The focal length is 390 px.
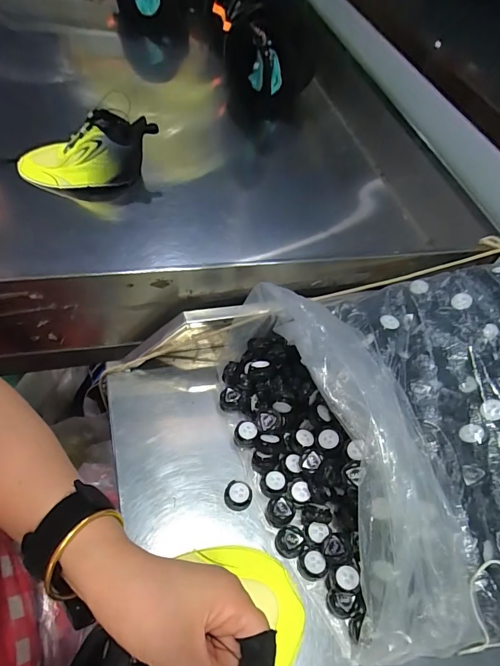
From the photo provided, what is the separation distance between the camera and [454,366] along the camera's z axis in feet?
1.215

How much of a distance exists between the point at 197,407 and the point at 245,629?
269 mm

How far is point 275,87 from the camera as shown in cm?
90.9

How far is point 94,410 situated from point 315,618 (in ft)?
3.083

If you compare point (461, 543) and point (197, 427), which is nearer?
point (461, 543)

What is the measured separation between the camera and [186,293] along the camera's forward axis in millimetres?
444

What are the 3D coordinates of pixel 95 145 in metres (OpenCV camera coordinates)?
(-0.225, -0.257, 0.625)

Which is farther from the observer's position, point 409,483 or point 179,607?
point 409,483

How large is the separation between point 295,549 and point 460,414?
0.196 m

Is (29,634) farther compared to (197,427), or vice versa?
(197,427)

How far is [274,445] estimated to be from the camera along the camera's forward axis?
0.389m

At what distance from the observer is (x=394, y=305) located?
17.24 inches

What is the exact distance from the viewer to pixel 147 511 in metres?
0.357

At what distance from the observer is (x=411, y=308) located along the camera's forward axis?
43.5cm

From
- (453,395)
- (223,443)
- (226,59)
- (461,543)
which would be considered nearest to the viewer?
(461,543)

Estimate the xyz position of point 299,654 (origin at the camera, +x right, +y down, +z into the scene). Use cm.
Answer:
(4.2, 27.7, 29.0)

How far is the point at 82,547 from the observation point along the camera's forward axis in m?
0.216

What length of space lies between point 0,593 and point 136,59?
128.0 centimetres

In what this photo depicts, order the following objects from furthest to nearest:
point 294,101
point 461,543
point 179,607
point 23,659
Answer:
point 294,101
point 461,543
point 23,659
point 179,607

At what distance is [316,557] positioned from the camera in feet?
1.096

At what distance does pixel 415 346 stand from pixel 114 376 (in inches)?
13.09

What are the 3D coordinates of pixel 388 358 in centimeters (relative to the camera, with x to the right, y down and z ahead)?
(13.3, 3.1, 38.2)

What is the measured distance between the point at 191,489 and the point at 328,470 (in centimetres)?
13.9
